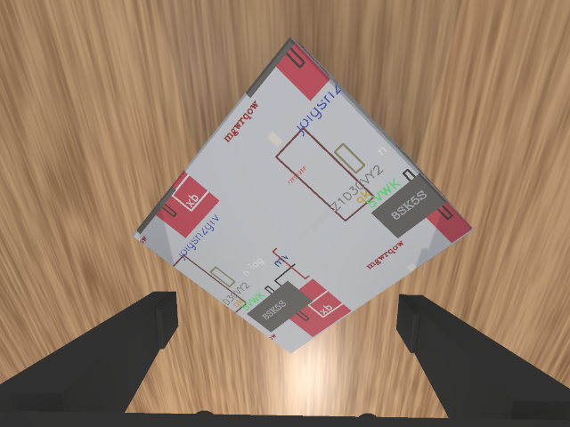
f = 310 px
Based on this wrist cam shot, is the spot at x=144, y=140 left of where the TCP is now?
Yes

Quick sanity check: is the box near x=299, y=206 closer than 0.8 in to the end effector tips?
No

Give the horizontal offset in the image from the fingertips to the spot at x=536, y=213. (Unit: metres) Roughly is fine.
0.15 m right

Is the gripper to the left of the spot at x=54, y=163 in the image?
No

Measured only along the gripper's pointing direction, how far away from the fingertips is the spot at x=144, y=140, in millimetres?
76 mm

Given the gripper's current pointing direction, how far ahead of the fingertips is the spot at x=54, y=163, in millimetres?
86 mm

